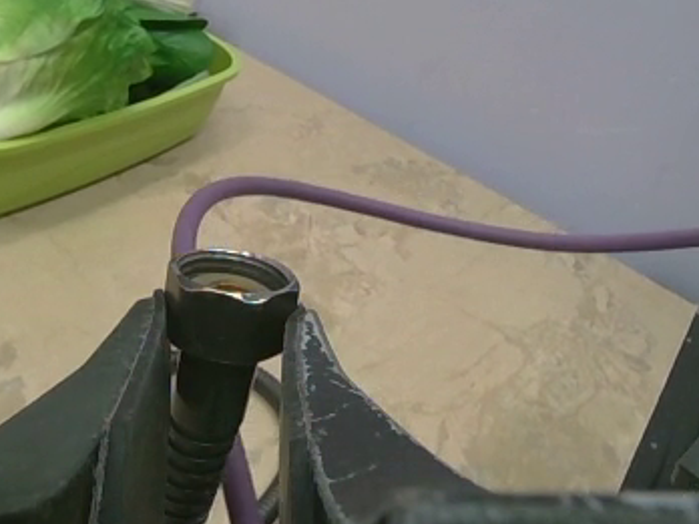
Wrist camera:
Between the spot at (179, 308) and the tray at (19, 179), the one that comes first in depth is the spot at (179, 308).
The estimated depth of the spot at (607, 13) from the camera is seventy-seven centimetres.
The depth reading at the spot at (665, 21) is seventy-five centimetres.
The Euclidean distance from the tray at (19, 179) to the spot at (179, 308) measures forty-five centimetres.
